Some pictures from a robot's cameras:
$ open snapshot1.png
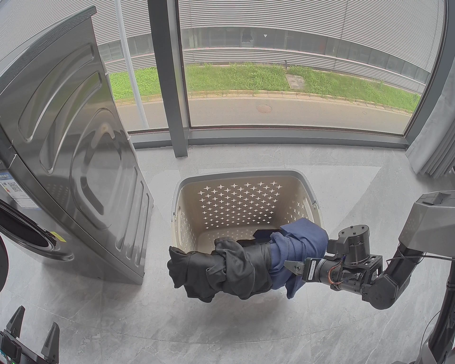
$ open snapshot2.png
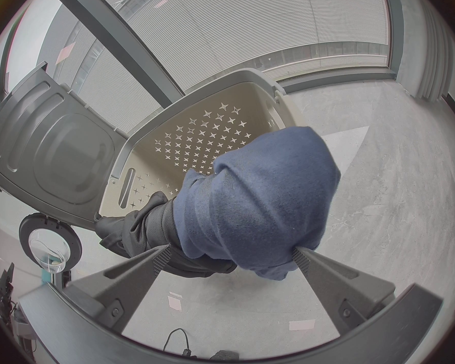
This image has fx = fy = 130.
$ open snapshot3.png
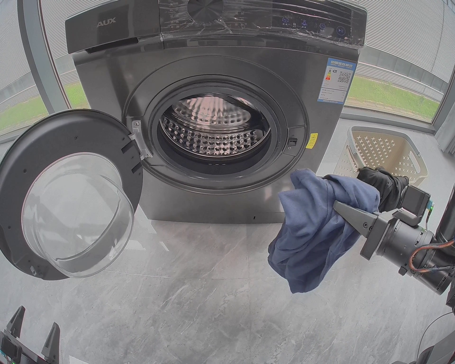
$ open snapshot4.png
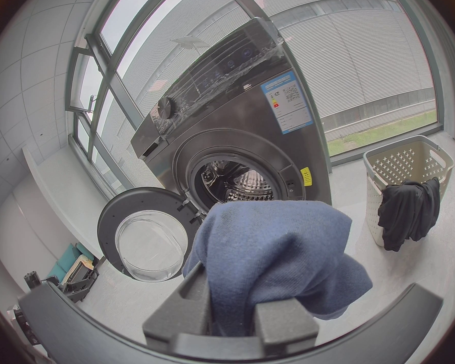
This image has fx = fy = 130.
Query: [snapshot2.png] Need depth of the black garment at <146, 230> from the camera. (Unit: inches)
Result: 5.7
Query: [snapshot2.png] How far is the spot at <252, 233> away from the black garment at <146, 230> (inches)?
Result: 5.5
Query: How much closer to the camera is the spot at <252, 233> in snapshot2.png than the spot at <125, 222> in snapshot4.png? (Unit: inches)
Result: 13.2
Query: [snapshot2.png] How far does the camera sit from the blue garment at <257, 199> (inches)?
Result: 2.8
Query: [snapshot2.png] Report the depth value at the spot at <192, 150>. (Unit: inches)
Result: 14.4
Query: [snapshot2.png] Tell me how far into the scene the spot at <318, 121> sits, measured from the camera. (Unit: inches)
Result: 18.6
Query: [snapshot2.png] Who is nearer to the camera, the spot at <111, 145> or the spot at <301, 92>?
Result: spot at <111, 145>
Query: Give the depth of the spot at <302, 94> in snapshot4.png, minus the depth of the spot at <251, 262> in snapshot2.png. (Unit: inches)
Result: 4.3
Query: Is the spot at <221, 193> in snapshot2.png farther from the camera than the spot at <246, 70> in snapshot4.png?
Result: no
